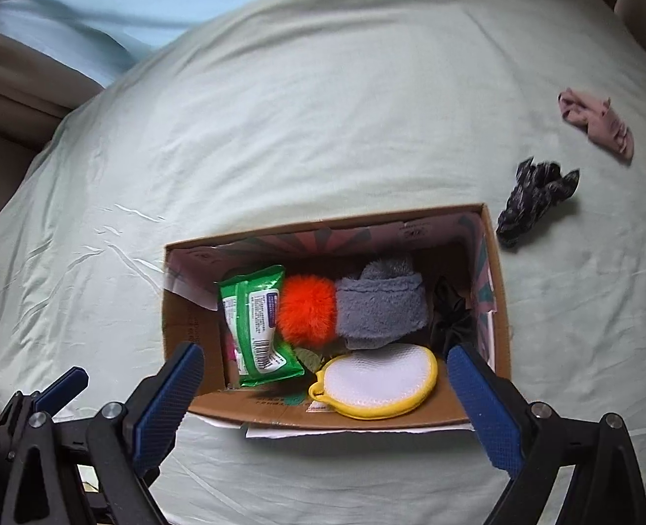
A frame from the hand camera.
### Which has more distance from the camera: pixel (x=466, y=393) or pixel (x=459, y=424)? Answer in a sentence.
As for pixel (x=459, y=424) and pixel (x=466, y=393), the farther away is pixel (x=459, y=424).

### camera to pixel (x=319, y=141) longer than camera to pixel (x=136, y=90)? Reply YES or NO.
NO

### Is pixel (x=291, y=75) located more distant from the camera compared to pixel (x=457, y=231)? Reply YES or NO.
YES

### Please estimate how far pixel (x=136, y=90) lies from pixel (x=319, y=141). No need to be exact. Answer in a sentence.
The estimated distance from pixel (x=319, y=141) to pixel (x=136, y=90) is 551 mm.

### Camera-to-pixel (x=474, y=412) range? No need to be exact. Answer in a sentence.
Pixel (x=474, y=412) is at a depth of 88 mm.

